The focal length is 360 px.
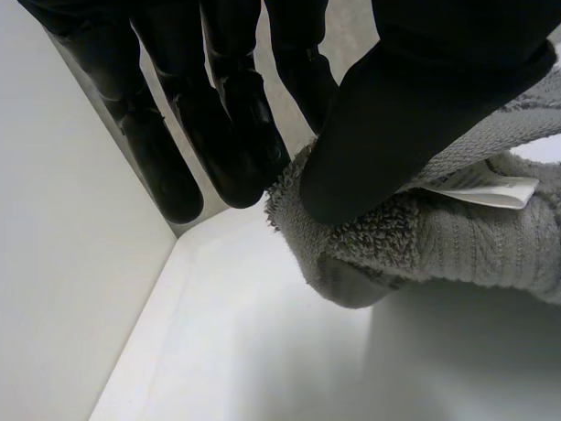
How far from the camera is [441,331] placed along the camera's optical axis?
0.226 meters

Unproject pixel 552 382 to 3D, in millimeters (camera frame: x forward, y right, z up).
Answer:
(172, 132, -83)

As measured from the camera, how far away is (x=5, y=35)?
48.8cm

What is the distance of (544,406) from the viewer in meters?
0.164

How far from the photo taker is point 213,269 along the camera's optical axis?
0.496m

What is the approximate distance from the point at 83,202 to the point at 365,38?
0.546 meters

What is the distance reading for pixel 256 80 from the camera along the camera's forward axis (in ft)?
0.467

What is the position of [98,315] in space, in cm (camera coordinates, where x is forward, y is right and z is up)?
(39.9, -20.3, -11.7)

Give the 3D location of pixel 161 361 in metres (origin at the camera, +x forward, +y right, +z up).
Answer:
(0.347, -0.115, -0.147)

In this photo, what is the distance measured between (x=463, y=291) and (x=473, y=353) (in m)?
0.053

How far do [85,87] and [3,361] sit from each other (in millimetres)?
514

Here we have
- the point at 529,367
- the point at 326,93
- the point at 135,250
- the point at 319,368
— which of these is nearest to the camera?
the point at 326,93

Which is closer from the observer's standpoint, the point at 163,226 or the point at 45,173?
the point at 45,173

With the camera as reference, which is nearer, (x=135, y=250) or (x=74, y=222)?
(x=74, y=222)

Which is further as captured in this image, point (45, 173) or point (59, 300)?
point (45, 173)

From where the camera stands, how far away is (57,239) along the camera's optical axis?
394mm

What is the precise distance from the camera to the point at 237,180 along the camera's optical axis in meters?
0.125

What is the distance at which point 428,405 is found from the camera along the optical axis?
18.9 centimetres

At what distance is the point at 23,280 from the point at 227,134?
1.019 feet

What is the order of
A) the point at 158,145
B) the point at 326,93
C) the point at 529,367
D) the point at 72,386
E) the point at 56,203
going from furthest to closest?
the point at 56,203 > the point at 72,386 > the point at 529,367 > the point at 326,93 > the point at 158,145

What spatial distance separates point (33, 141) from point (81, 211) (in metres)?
0.100

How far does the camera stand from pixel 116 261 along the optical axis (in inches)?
19.04

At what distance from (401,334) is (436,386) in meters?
0.046
